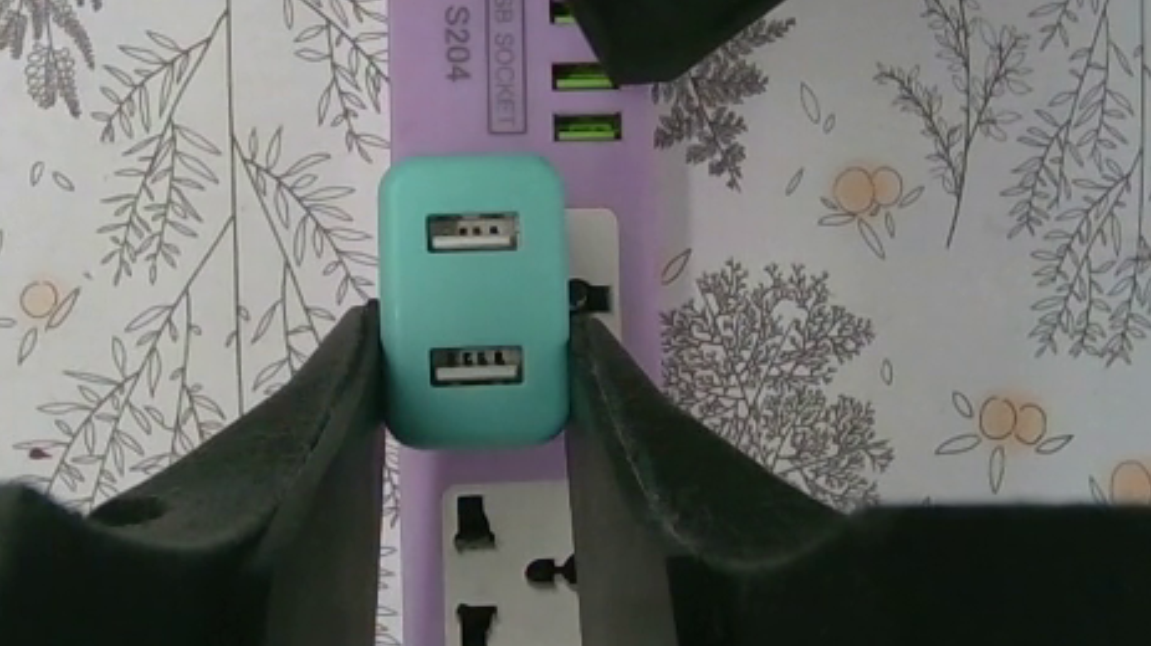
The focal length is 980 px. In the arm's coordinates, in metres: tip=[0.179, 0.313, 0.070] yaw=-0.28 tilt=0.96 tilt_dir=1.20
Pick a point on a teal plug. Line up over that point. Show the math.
Teal plug: pixel (476, 296)
Where the gripper would land: (483, 337)
Offset right in the picture ≈ -0.003 m
Offset up in the picture ≈ 0.006 m
Picture right, in the arm's axes = (cos(yaw), sin(yaw)) = (cos(-0.28), sin(-0.28)) = (0.961, -0.276)
Picture up, in the arm's axes = (-sin(yaw), cos(yaw)) = (0.276, 0.961)
Move = offset right × picture right + offset up × picture up = -0.003 × (0.961, -0.276) + 0.006 × (0.276, 0.961) = (-0.001, 0.007) m
Target = tip + move = (0.179, 0.313) + (-0.001, 0.007) = (0.178, 0.320) m
Length of the move = √((-0.001)² + 0.007²) = 0.007 m
Lined up before moving (within 0.02 m)? 0.007 < 0.02, so yes
